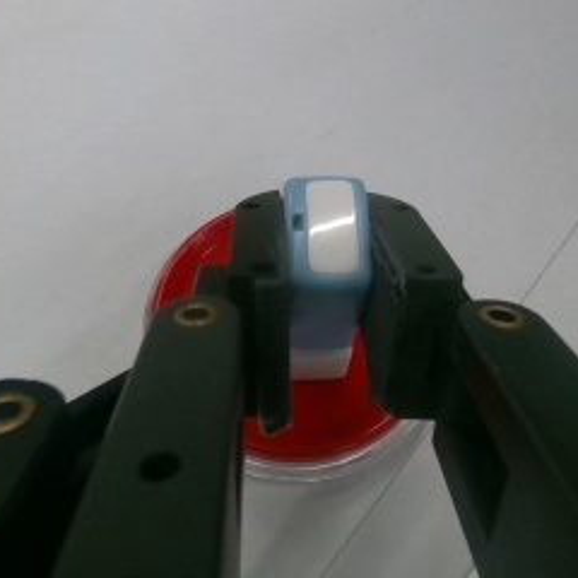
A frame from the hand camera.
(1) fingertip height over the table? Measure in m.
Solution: The tool tip's height over the table is 0.044 meters.
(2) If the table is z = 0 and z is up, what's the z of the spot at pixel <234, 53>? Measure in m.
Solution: The spot at pixel <234, 53> is 0.000 meters above the table.
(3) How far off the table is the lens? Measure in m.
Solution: The lens's height over the table is 0.134 meters.
